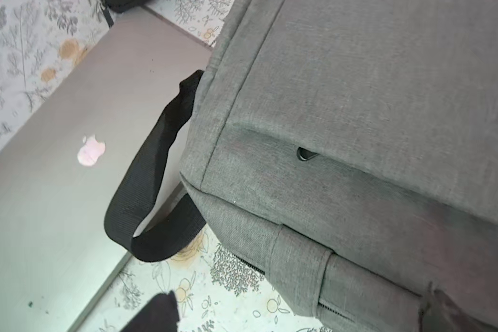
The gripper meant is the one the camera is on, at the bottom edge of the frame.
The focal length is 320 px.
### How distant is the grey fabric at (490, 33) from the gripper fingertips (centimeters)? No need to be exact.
19 cm

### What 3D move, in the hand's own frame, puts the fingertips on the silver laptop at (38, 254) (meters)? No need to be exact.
Left by 0.25 m, down by 0.15 m, forward by 0.16 m

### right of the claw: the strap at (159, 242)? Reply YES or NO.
NO

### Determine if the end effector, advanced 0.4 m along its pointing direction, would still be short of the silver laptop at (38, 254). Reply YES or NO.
NO

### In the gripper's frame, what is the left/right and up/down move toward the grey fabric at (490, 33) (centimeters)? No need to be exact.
Right by 12 cm, up by 5 cm

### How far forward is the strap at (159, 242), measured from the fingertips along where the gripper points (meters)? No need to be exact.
0.14 m

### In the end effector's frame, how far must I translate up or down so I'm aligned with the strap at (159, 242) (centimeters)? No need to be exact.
Down by 11 cm

